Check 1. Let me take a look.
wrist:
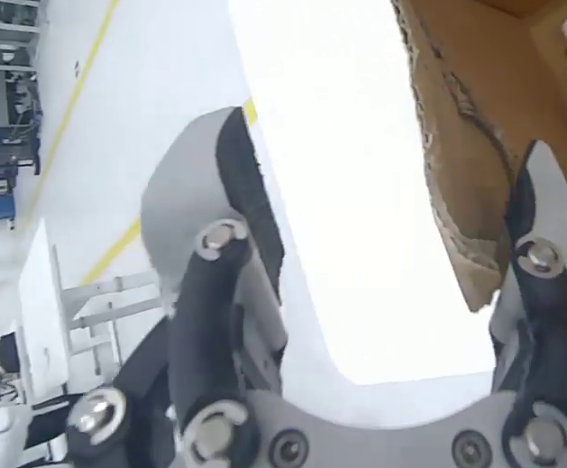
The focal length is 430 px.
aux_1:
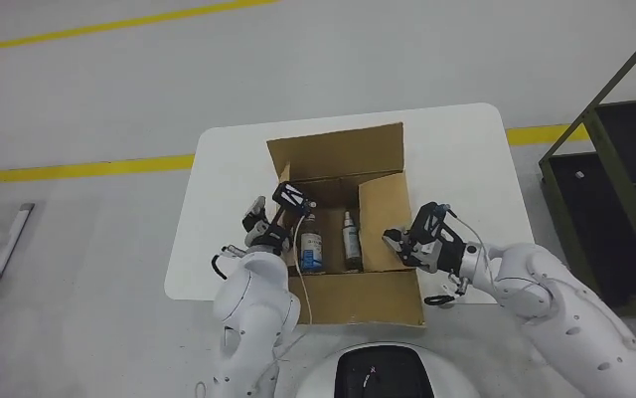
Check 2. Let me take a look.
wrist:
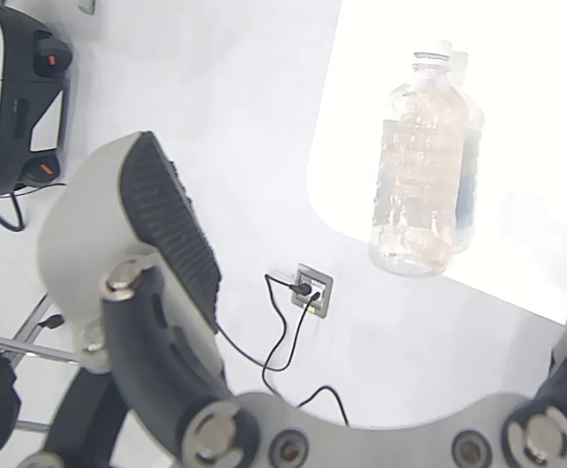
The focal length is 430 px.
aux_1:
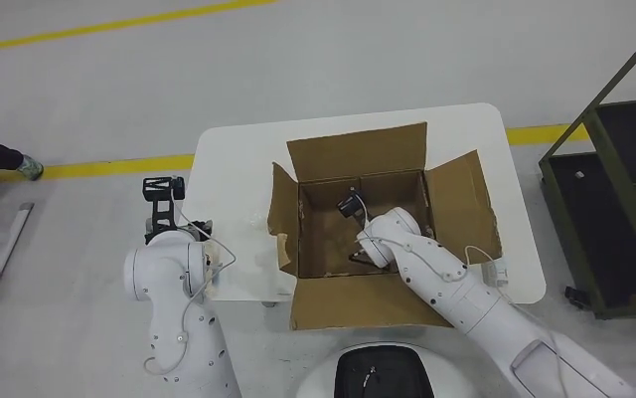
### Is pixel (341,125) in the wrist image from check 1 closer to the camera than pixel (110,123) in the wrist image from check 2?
Yes

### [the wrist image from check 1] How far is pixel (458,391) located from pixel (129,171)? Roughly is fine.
97 inches

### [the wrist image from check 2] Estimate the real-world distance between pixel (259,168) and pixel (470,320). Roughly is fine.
27 inches

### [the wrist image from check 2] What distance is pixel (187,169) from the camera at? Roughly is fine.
56 inches

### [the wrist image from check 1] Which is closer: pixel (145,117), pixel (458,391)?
Pixel (458,391)

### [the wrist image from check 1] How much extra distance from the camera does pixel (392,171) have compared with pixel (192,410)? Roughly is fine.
14 inches

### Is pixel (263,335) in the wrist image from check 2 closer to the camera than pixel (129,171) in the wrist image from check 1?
Yes

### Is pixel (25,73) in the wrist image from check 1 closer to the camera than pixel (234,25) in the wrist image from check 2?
No

